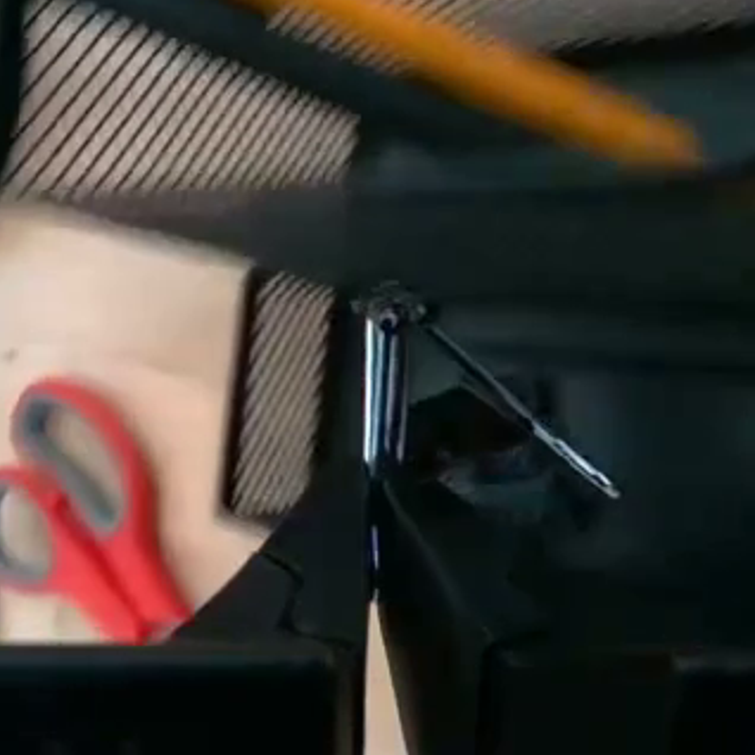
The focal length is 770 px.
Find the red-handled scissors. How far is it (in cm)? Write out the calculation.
Position in the image: (98, 566)
Edges: (60, 595), (136, 442)
Size in the image = sqrt((136 - 60)^2 + (595 - 442)^2) = 171 px
Physical size ≈ 5.2 cm
Distance from the camera = focal length * physical size / size in the image = 770 * 5.2 / 171 = 23.4 cm
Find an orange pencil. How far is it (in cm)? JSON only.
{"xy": [514, 81], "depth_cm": 11.1}
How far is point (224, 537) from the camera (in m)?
0.208
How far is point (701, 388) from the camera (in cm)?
13.4
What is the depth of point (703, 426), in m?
0.133
